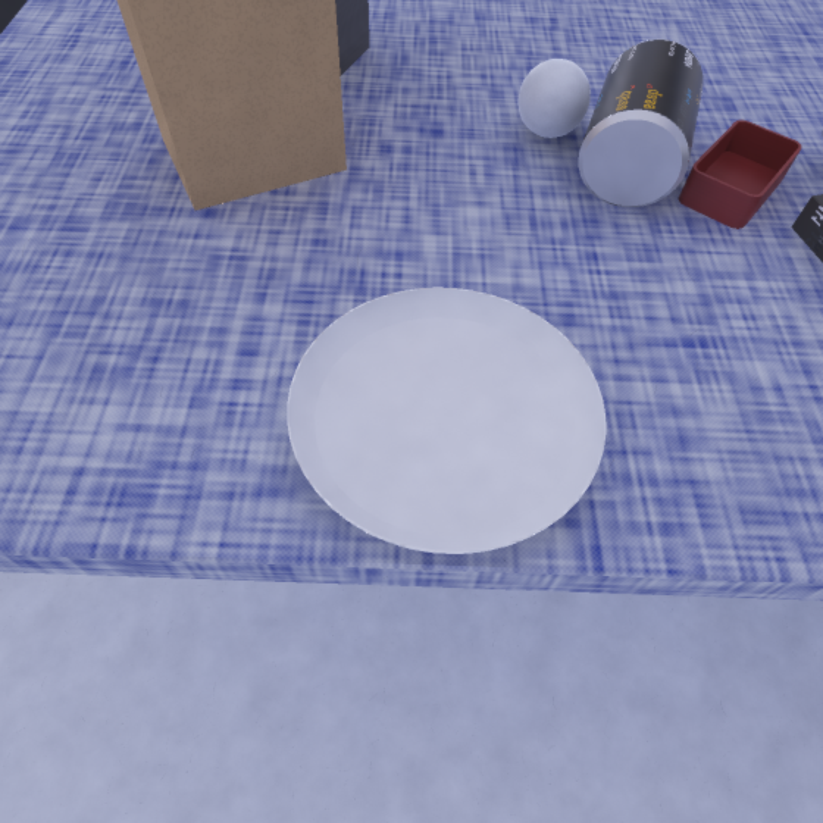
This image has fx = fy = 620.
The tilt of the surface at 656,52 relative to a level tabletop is 10 degrees.
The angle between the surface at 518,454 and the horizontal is 0 degrees.
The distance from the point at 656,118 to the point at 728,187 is 3 in.
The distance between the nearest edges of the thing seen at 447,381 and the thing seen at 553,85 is 7 in.
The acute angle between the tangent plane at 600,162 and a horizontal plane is 90 degrees.
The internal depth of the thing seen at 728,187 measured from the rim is 1 in.
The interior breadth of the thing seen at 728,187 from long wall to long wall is 2 in.
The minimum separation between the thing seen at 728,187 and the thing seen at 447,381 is 7 in.
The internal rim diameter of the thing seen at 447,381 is 7 in.
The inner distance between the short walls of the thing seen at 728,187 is 3 in.
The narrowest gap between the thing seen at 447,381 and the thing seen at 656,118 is 5 in.
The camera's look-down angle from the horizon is 56 degrees.
